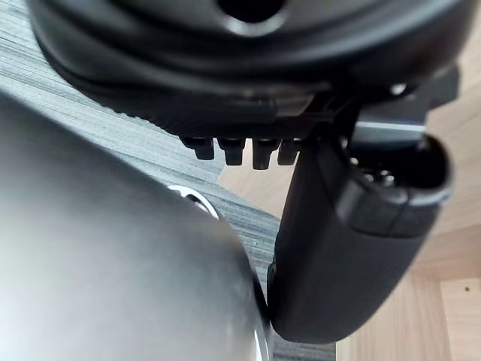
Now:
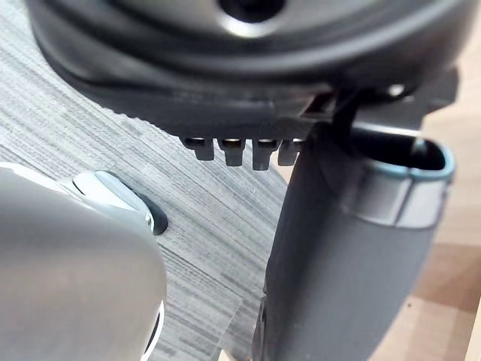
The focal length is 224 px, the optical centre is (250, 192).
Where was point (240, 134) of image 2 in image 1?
on the gripper
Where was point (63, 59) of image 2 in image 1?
on the gripper
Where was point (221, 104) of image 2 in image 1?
on the gripper
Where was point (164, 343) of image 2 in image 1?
out of view
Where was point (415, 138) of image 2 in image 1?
moved
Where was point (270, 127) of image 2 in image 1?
on the gripper
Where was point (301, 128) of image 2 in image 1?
on the gripper
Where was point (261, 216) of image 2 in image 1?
hidden
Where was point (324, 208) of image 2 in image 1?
on the gripper
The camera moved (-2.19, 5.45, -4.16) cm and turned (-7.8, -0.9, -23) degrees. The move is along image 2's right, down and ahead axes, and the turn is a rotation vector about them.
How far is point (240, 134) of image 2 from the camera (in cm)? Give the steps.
Same point in image 1: it moves with the camera, so can't triangulate
Estimated depth ~ 7.5 cm
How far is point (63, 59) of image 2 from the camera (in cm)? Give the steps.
Same point in image 1: it moves with the camera, so can't triangulate
Estimated depth ~ 4.6 cm
